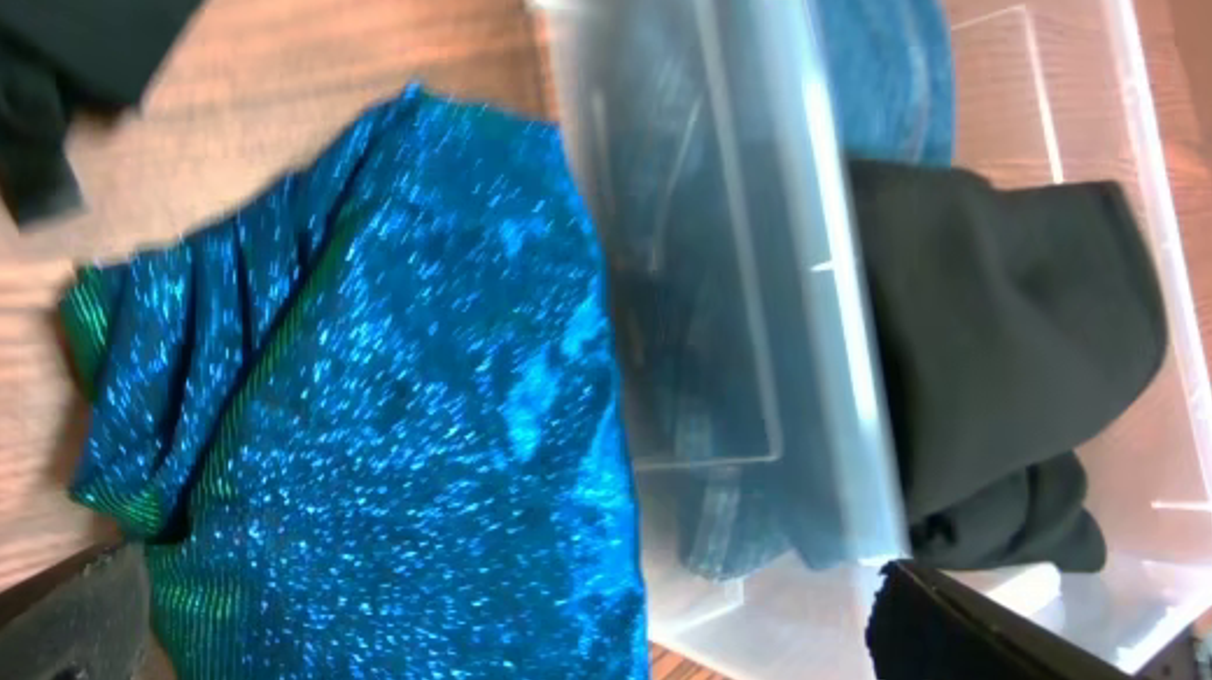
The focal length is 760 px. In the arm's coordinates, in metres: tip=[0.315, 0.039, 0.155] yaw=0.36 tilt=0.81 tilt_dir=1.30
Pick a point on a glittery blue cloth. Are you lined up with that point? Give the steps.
Glittery blue cloth: pixel (355, 457)
Spot straight below the gripper: (285, 520)
Error right in the image ~ 0.016 m
Error up in the image ~ 0.014 m
Image right, in the arm's axes = (cos(yaw), sin(yaw)) = (cos(0.36), sin(0.36)) = (0.936, 0.352)
Image up, in the arm's axes = (-sin(yaw), cos(yaw)) = (-0.352, 0.936)
Move = error right * image right + error up * image up = 0.016 * (0.936, 0.352) + 0.014 * (-0.352, 0.936) = (0.010, 0.019) m
Target = tip + move = (0.315, 0.039) + (0.010, 0.019) = (0.325, 0.058) m
Distance to move = sqrt(0.010**2 + 0.019**2) = 0.021 m
Lined up (within 0.02 m)? 0.021 >= 0.02, so no
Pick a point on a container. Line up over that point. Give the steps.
Container: pixel (693, 96)
Spot straight below the gripper: (285, 520)
Error right in the image ~ 0.122 m
Error up in the image ~ 0.132 m
Image right, in the arm's axes = (cos(yaw), sin(yaw)) = (cos(0.36), sin(0.36)) = (0.936, 0.352)
Image up, in the arm's axes = (-sin(yaw), cos(yaw)) = (-0.352, 0.936)
Move = error right * image right + error up * image up = 0.122 * (0.936, 0.352) + 0.132 * (-0.352, 0.936) = (0.068, 0.166) m
Target = tip + move = (0.315, 0.039) + (0.068, 0.166) = (0.383, 0.205) m
Distance to move = sqrt(0.068**2 + 0.166**2) = 0.179 m
Lined up to begin with (within 0.02 m)? 0.179 >= 0.02, so no
